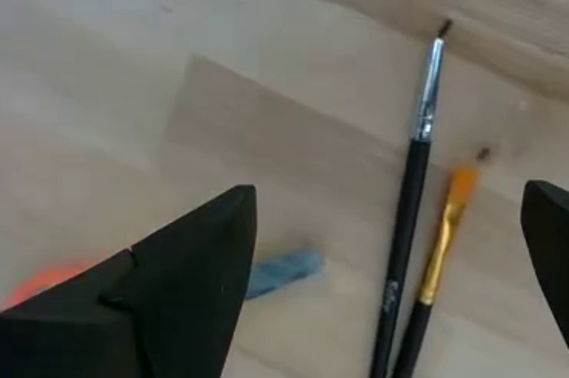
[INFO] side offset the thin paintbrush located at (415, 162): Right: 1 centimetre.
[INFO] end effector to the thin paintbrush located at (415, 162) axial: 5 centimetres.
